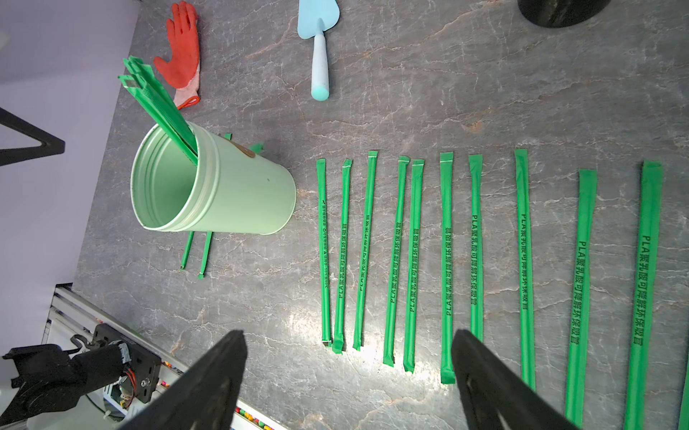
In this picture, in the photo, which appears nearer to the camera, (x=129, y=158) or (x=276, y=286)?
(x=276, y=286)

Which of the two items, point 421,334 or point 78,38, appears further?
point 78,38

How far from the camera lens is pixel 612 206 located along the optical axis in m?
0.229

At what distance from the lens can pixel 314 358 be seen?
1.048 feet

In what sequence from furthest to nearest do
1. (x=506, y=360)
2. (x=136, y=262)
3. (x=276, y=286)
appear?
(x=136, y=262) → (x=276, y=286) → (x=506, y=360)

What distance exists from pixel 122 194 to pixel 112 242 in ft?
0.325

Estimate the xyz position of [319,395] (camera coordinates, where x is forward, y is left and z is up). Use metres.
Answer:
(0.311, 0.035, -0.224)

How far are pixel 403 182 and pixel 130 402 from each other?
57.9 cm

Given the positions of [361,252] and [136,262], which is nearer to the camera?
[361,252]

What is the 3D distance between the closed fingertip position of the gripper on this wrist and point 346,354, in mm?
242

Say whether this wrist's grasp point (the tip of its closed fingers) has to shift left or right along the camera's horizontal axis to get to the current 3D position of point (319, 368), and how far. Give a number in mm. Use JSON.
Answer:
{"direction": "left", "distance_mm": 35}

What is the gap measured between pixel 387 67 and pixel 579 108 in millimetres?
219

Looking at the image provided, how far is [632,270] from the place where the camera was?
0.720 feet

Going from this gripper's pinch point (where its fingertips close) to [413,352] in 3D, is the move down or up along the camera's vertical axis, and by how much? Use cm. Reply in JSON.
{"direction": "down", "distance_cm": 10.2}

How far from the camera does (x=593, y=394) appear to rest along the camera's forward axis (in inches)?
8.61

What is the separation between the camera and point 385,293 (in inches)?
11.67

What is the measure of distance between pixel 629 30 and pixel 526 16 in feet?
0.304

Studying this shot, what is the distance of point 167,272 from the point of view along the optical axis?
17.46 inches

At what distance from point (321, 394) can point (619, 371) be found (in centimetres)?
30.3

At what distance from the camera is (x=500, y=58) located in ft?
0.920

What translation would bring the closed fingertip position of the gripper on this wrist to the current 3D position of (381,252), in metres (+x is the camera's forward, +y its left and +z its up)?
(0.209, -0.044, 0.000)

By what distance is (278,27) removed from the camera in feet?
1.365

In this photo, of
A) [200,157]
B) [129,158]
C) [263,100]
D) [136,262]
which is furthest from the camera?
[129,158]

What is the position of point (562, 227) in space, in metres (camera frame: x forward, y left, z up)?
(0.242, -0.217, -0.017)

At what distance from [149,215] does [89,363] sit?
354 millimetres

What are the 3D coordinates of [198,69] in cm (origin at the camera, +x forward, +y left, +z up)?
(47.7, 29.1, 25.7)

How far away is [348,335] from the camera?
30.6cm
